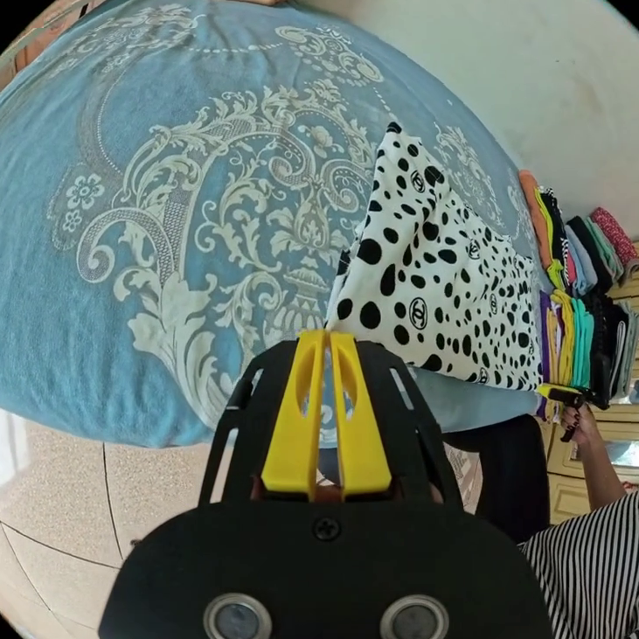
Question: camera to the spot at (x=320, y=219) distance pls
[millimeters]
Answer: 329 millimeters

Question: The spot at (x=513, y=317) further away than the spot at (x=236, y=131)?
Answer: Yep

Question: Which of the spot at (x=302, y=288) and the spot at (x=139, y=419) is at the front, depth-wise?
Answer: The spot at (x=139, y=419)

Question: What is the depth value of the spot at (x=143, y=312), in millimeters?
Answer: 212 millimeters

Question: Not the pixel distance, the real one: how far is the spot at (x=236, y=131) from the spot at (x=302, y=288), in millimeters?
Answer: 257 millimeters

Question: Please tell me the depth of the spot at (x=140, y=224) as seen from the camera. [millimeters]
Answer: 221 millimeters

